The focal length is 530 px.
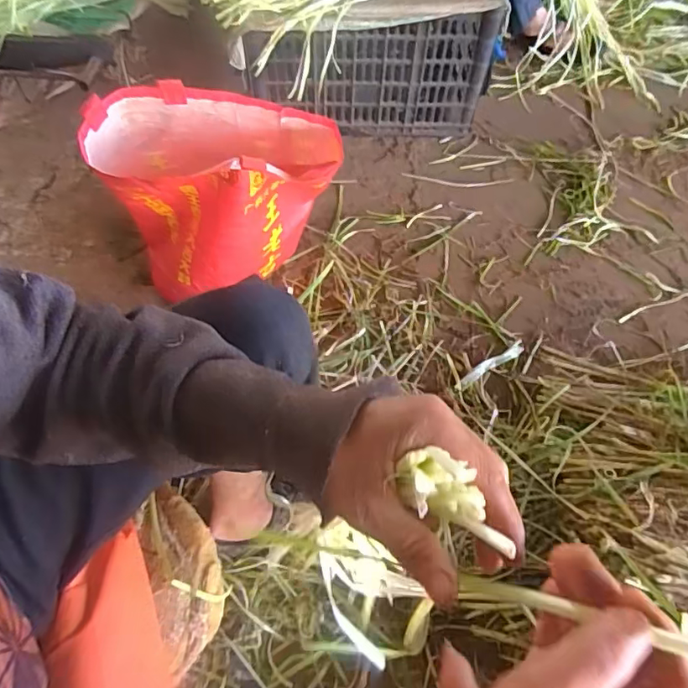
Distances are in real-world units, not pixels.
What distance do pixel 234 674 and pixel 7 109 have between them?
1.277 meters

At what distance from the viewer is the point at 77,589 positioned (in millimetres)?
517

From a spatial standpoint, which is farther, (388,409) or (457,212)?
(457,212)

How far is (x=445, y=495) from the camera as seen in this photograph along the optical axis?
0.238 metres

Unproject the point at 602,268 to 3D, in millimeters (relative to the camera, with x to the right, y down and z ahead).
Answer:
(513, -152, 1060)

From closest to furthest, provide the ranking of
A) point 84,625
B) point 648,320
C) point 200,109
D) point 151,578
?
point 84,625 < point 151,578 < point 200,109 < point 648,320

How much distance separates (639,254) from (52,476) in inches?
42.94

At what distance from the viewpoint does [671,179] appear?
120.2 centimetres

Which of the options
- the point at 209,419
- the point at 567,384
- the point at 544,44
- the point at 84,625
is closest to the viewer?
the point at 209,419

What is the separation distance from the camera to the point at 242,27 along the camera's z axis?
0.969 meters

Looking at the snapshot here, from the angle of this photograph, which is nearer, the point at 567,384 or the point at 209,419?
the point at 209,419

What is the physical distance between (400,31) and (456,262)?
46.8 cm

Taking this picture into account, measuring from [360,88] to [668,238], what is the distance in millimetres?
721

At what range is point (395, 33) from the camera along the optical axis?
1.029 m

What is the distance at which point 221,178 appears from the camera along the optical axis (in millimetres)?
700

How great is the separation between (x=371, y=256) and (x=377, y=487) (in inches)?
32.63

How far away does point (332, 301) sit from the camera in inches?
39.02

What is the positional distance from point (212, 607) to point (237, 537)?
5.36 inches

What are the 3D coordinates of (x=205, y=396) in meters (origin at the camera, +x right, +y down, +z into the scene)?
(-0.079, 0.030, 0.304)

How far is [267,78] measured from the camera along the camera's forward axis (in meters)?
1.093

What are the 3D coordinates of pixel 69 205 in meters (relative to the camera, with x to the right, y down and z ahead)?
(-0.569, -0.288, 1.083)

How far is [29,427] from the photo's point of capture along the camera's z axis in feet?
1.264

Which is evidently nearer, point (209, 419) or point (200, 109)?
point (209, 419)
